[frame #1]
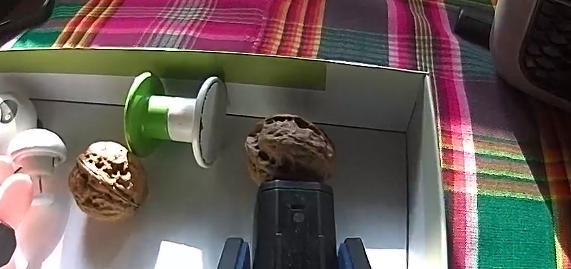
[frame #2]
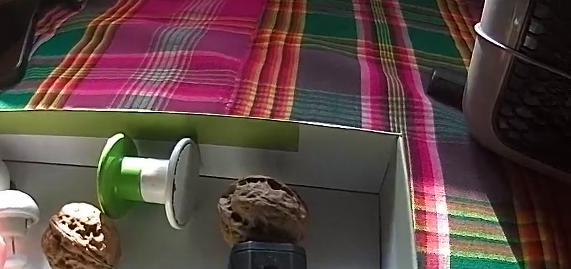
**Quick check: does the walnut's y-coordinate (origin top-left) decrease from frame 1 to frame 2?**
no

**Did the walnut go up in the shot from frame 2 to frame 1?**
yes

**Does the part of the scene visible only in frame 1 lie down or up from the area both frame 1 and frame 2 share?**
down

